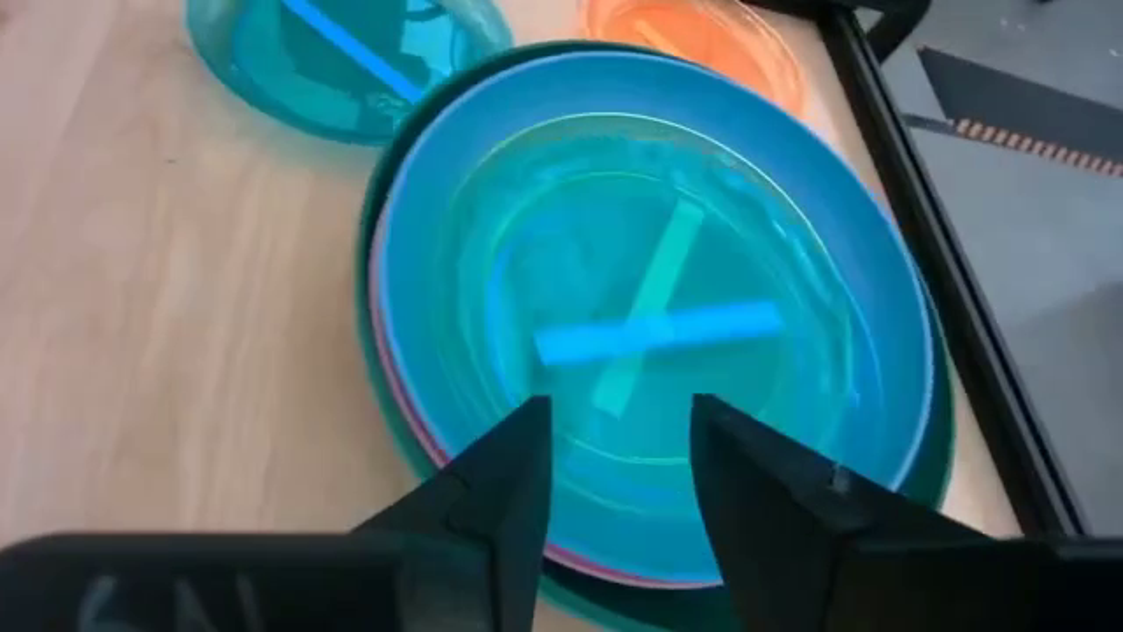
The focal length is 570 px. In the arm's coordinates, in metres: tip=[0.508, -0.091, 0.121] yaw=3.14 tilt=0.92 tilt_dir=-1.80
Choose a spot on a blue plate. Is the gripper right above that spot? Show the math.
Blue plate: at (644, 255)
Where the gripper would land: (502, 529)
Gap right in the picture ≈ 0.039 m
Gap up in the picture ≈ 0.091 m
Picture right, in the arm's axes = (cos(yaw), sin(yaw)) = (cos(3.14), sin(3.14)) = (-1.000, 0.002)
Picture up, in the arm's axes = (-sin(yaw), cos(yaw)) = (-0.002, -1.000)
Move = gap right × picture right + gap up × picture up = 0.039 × (-1.000, 0.002) + 0.091 × (-0.002, -1.000) = (-0.039, -0.091) m
Target = tip + move = (0.508, -0.091) + (-0.039, -0.091) = (0.469, -0.182) m
Length of the move = √((-0.039)² + (-0.091)²) = 0.099 m
Lined up (within 0.02 m)? 0.099 ≥ 0.02, so no
